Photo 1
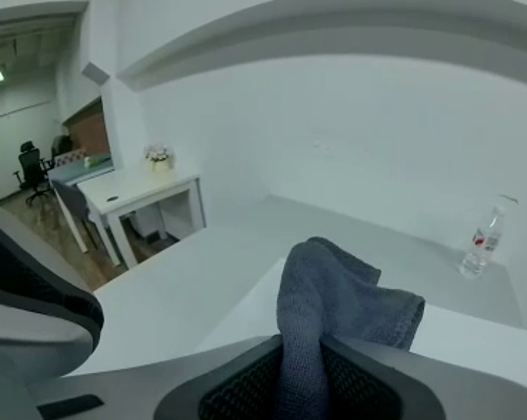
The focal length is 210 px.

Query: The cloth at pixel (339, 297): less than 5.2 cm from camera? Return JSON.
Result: {"answer": false}
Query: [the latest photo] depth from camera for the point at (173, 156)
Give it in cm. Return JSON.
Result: {"answer_cm": 151.8}
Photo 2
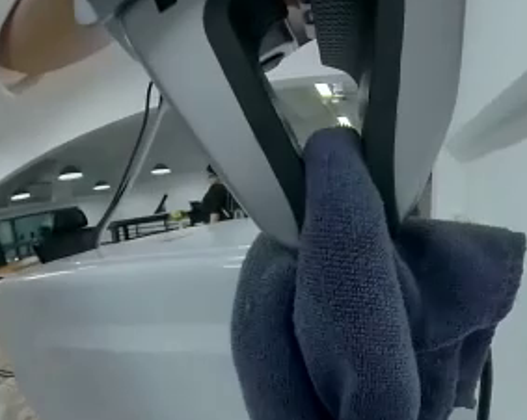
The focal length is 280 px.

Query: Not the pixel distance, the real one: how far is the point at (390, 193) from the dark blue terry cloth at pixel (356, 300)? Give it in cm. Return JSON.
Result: {"answer_cm": 3.1}
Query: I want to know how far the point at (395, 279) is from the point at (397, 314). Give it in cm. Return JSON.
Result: {"answer_cm": 1.1}
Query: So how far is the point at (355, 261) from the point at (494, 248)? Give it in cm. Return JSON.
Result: {"answer_cm": 5.1}
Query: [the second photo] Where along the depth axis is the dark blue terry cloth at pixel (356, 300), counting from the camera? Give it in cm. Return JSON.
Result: {"answer_cm": 7.2}
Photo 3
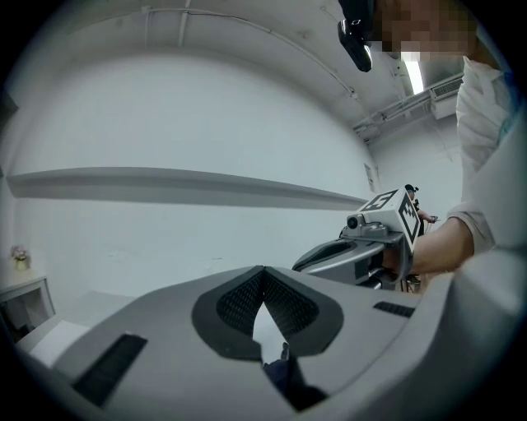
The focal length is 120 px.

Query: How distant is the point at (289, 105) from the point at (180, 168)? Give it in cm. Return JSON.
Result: {"answer_cm": 130.5}
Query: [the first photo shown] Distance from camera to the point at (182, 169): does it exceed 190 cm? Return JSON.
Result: {"answer": false}
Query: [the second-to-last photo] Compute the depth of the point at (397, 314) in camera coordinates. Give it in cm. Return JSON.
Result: {"answer_cm": 6.9}
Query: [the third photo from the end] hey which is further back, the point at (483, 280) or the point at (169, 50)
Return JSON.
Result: {"answer": "point at (169, 50)"}
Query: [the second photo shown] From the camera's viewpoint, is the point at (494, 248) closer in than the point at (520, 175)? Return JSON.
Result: {"answer": true}
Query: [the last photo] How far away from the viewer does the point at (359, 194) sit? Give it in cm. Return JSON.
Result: {"answer_cm": 154.5}
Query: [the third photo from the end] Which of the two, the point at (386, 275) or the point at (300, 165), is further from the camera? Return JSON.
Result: {"answer": "point at (300, 165)"}
